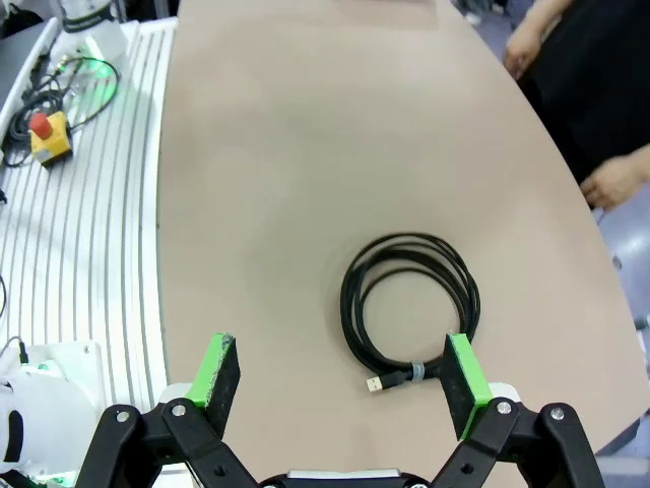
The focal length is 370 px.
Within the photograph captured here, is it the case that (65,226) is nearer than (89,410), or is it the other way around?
(89,410)

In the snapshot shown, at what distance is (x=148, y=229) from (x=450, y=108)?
50.3 cm

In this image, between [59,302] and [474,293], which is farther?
[59,302]

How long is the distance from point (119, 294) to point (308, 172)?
0.332 metres

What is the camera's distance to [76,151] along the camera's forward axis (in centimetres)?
57.8

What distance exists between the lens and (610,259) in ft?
1.433

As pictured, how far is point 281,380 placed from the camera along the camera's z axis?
33.2 centimetres

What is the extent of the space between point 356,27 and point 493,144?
0.324m

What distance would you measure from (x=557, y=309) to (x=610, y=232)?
5.884ft

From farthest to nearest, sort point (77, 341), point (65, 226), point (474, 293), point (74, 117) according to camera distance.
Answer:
point (74, 117)
point (65, 226)
point (77, 341)
point (474, 293)

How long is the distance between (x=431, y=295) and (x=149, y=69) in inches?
29.41

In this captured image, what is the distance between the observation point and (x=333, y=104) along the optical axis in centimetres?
48.3

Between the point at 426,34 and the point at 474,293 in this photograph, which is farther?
the point at 426,34

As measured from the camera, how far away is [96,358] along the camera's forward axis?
0.435m

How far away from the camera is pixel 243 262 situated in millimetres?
375

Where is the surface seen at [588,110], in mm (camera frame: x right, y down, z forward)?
(512, -282, 557)

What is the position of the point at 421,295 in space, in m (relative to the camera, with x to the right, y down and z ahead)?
(0.100, 0.044, 0.382)

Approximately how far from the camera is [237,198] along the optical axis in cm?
40.5

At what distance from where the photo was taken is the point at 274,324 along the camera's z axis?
1.158ft

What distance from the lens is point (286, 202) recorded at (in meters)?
0.409

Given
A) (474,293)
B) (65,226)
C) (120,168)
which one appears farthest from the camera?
(120,168)

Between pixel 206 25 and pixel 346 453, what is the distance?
678mm

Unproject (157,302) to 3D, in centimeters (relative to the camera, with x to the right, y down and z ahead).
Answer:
(-24.5, 7.0, 49.0)
